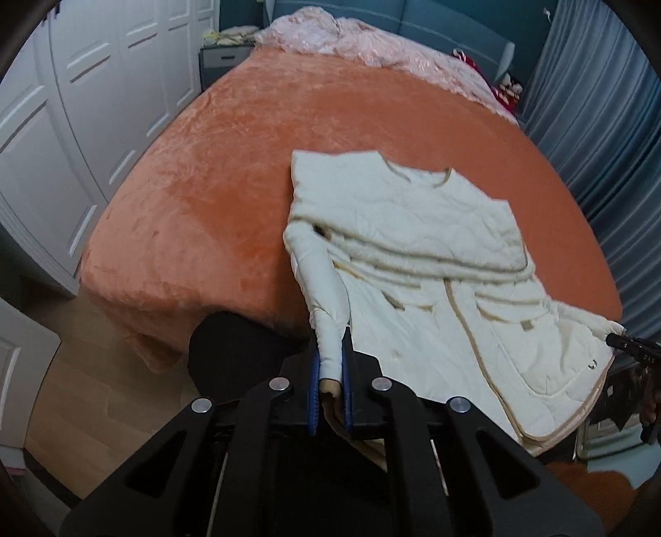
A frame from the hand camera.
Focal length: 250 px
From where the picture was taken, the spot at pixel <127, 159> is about 0.897 metres away.
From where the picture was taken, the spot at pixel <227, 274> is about 0.318 metres away.
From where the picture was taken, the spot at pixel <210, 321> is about 0.293 metres away.
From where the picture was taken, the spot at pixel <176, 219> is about 0.347 metres away.
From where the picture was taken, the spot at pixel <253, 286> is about 0.318 metres away.
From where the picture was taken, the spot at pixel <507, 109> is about 1.192 metres away.
